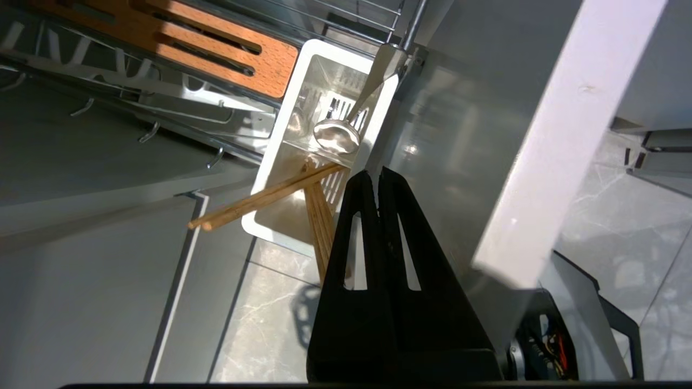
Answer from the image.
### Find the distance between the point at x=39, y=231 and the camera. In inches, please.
About 9.7 in from the camera.

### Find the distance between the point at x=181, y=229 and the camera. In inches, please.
About 17.4 in from the camera.

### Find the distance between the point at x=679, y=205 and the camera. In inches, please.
About 32.9 in from the camera.

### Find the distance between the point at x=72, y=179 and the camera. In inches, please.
About 12.0 in from the camera.

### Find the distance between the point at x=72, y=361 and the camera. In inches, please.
About 12.1 in from the camera.

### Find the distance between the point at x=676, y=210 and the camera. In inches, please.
About 33.0 in from the camera.

